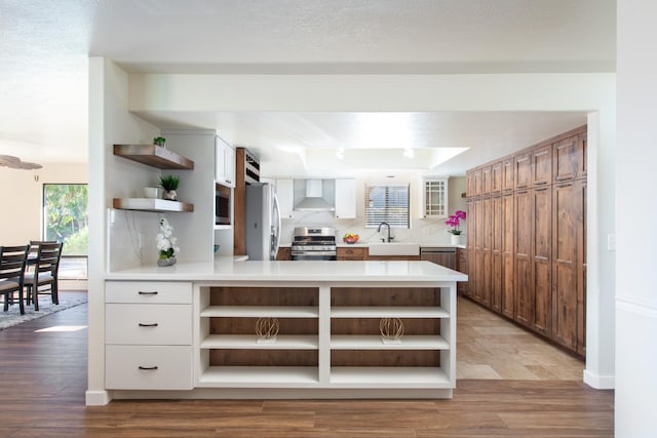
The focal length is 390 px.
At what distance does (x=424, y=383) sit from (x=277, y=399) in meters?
1.00

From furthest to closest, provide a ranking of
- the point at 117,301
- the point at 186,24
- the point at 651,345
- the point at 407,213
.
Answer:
the point at 407,213, the point at 117,301, the point at 186,24, the point at 651,345

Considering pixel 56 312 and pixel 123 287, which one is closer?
pixel 123 287

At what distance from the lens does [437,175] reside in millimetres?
6641

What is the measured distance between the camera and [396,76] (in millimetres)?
2852

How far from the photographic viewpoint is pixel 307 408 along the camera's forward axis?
2.51 m

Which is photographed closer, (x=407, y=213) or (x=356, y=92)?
(x=356, y=92)

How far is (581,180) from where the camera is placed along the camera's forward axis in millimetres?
3305

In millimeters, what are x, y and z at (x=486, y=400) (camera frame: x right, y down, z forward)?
(1076, 1240, 2629)

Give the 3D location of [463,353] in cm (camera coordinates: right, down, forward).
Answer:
(125, 124, 356)

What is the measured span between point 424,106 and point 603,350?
223 cm

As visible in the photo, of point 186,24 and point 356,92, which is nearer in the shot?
point 186,24

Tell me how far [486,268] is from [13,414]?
5043 millimetres

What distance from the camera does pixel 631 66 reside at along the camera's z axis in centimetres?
158

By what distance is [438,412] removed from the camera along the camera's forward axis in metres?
2.46

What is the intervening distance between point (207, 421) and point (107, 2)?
7.89 feet

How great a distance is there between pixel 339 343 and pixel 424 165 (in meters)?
4.22

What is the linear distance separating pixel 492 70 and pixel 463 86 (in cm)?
21

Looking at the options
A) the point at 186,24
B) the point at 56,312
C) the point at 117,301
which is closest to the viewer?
the point at 186,24

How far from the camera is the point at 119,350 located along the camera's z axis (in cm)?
258

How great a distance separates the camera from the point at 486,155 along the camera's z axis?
4703 mm

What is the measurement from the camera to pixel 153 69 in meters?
2.78

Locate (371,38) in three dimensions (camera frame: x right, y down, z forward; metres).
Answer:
(0.26, -1.08, 2.31)
